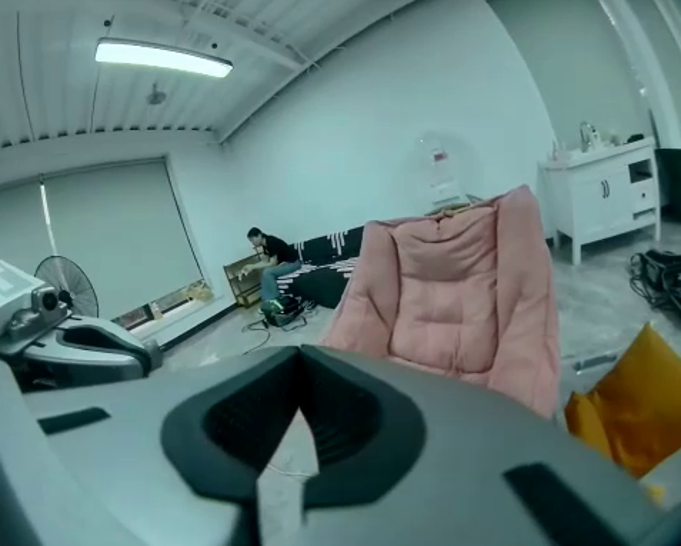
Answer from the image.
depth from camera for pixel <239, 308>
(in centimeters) Roughly 297.4 centimeters from the viewpoint.
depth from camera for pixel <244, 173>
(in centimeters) Roughly 287.3 centimeters from the viewpoint.
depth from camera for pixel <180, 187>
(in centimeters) Roughly 225.7 centimeters from the viewpoint.
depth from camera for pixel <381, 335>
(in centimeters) Roughly 76.7 centimeters from the viewpoint.
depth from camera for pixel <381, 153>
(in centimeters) Roughly 203.8 centimeters from the viewpoint.
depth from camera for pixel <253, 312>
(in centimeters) Roughly 268.3 centimeters from the viewpoint.
